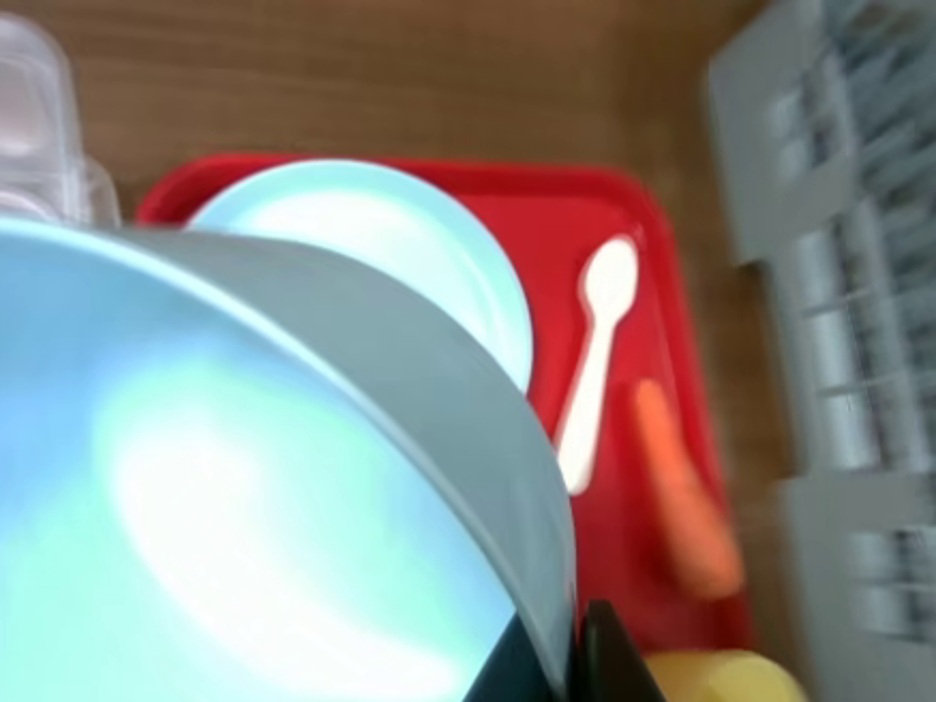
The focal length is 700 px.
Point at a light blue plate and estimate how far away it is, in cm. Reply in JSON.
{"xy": [350, 206], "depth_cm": 37.6}
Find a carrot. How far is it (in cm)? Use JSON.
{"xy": [703, 546], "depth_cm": 39.4}
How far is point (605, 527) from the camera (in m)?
0.41
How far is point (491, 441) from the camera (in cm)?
8.7
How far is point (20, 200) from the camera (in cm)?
24.6
